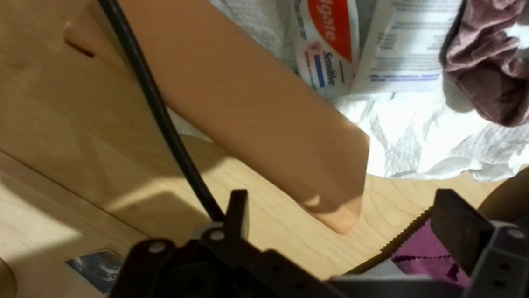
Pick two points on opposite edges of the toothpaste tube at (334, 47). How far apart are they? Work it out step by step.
True span ≈ 3.4 cm
Edge pixels: (295, 49), (359, 47)
Span in the image = √((359 − 295)² + (49 − 47)²) = 64 px
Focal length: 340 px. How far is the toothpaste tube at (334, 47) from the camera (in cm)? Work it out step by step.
Distance from the camera = focal length × true span / span in the image = 340 × 3.4 / 64 = 18.1 cm
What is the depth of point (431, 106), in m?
0.211
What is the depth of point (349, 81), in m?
0.198
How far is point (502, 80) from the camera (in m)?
0.181
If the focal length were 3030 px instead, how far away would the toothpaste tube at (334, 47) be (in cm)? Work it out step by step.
Distance from the camera = focal length × true span / span in the image = 3030 × 3.4 / 64 = 161.0 cm
